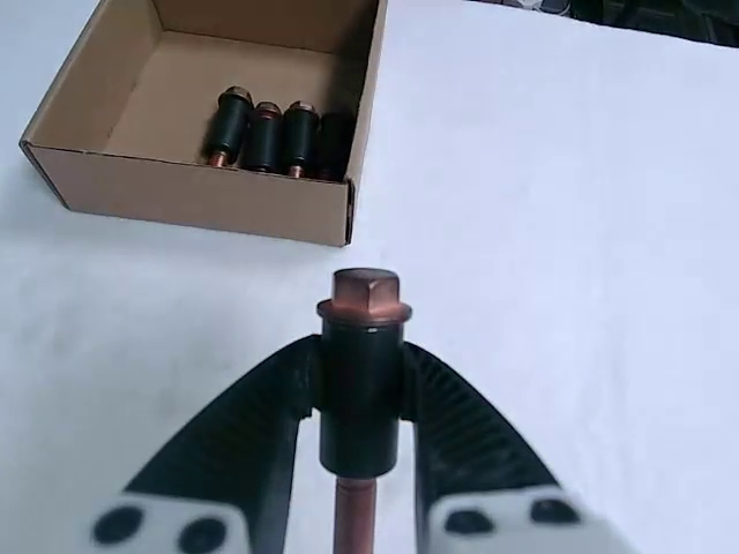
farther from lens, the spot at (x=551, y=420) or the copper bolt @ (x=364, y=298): the spot at (x=551, y=420)
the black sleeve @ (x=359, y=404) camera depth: 13 centimetres
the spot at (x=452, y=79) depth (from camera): 35 centimetres
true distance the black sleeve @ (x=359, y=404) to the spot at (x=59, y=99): 23 centimetres
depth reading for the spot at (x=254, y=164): 28 centimetres
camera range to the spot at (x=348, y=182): 24 centimetres
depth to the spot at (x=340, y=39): 34 centimetres
